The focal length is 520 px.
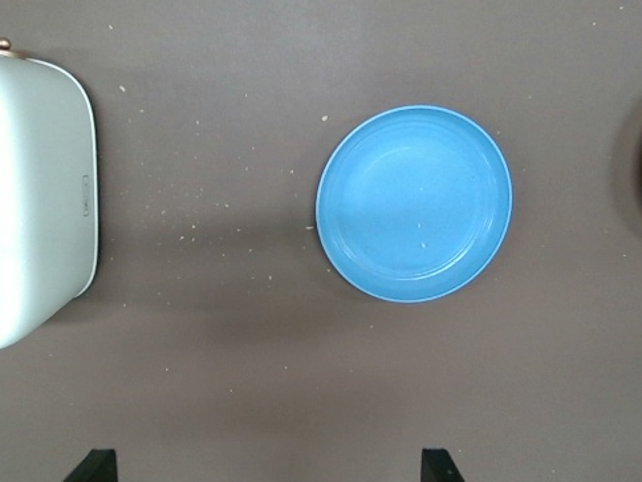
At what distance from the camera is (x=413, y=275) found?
0.551 meters

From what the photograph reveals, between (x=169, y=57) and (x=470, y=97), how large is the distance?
295mm

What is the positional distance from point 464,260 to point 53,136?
40.5 cm

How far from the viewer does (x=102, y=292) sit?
535 mm

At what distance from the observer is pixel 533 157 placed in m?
0.541

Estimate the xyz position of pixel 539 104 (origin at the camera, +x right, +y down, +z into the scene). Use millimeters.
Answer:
(219, -137, 529)

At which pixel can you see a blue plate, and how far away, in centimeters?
(415,201), 53.6 centimeters

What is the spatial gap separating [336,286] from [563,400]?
313 mm

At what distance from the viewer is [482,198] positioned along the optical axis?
1.758 feet

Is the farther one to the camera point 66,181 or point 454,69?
point 454,69

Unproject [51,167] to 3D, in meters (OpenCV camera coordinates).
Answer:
(-0.211, -0.057, 0.396)

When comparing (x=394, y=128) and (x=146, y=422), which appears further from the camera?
(x=146, y=422)

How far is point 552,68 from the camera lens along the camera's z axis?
521 millimetres

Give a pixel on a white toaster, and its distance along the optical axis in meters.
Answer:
[41,179], 0.381 meters

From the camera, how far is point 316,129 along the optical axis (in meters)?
0.516

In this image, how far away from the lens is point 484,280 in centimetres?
56.8

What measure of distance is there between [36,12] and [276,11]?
22.0 centimetres

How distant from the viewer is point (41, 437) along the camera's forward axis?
569 mm
